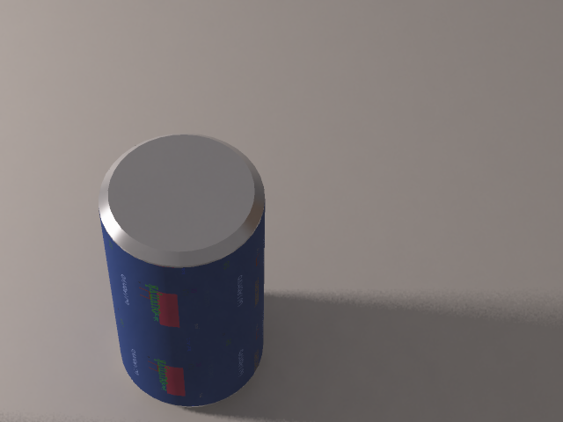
viewer distance to the can @ (186, 266): 0.527 meters
viewer distance to the spot at (247, 354): 0.606 meters
viewer distance to the spot at (175, 252): 0.526 meters
viewer distance to the spot at (453, 323): 0.652 meters
viewer distance to the spot at (155, 149): 0.555 meters
viewer distance to the spot at (179, 228): 0.532 meters
range the can @ (186, 266) to the spot at (175, 252): 0.007 meters
measured distance the spot at (228, 367) to the spot at (453, 323): 0.118 meters
